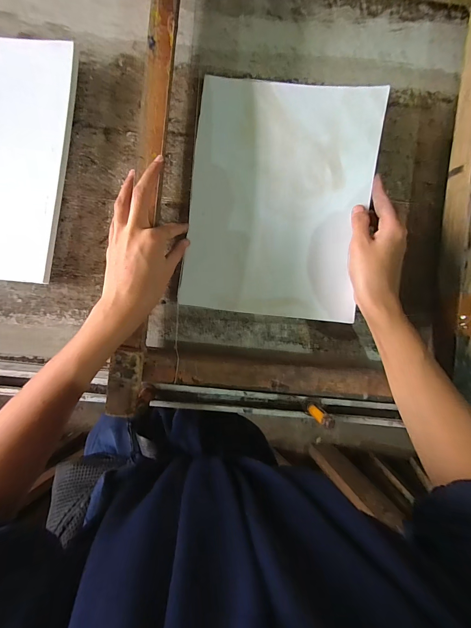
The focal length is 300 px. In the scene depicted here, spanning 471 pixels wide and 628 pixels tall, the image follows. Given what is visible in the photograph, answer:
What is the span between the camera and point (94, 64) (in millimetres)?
311

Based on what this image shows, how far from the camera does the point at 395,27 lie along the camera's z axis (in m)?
0.38

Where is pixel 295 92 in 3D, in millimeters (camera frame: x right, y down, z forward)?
(65, -257, 336)

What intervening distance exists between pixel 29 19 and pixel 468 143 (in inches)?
21.00

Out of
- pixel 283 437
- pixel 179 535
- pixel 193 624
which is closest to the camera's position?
pixel 193 624

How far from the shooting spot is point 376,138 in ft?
1.15

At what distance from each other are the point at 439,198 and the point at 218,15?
1.155 ft

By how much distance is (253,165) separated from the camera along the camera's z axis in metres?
0.35

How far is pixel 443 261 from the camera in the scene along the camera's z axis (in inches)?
15.80

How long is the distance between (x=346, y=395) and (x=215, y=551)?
0.727 ft

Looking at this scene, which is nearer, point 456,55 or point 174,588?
point 174,588

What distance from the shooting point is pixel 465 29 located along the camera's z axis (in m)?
0.39

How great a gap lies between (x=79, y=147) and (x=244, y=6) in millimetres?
265

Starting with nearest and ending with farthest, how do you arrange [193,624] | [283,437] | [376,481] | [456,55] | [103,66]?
[193,624] → [103,66] → [456,55] → [376,481] → [283,437]

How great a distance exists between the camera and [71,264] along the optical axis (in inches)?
13.03

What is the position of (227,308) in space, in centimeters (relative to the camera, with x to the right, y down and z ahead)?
(-1.4, -0.9, 35.9)

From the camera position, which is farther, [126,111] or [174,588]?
[126,111]

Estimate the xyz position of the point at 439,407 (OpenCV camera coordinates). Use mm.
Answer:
(189, 86, 327)

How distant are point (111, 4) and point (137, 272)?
0.33 metres

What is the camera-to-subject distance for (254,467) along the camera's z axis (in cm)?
29.4

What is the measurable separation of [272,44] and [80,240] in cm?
33.6

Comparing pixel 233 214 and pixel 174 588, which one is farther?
pixel 233 214

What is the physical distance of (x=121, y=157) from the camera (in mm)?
330
